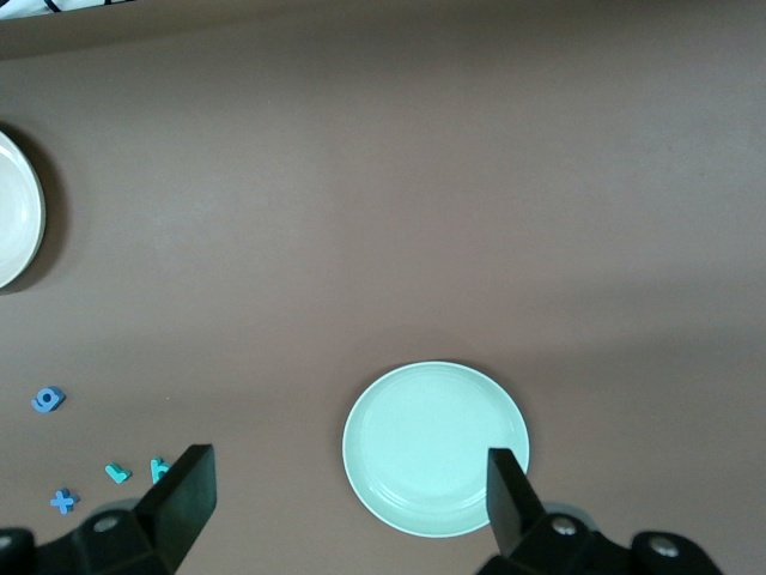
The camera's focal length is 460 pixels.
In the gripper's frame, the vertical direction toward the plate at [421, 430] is down.
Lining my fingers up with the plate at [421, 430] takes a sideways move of 5.4 cm to the right.
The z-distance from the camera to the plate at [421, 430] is 51.2 cm.
